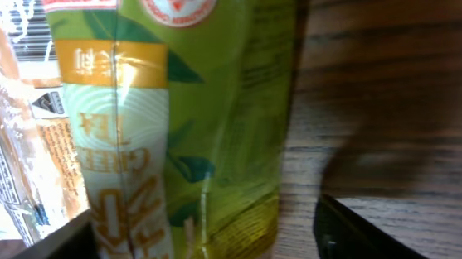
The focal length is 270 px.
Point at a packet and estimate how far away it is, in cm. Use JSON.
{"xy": [173, 29], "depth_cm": 5.2}
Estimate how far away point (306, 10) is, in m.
0.079
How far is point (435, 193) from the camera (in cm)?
8.6
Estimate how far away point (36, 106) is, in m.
0.087
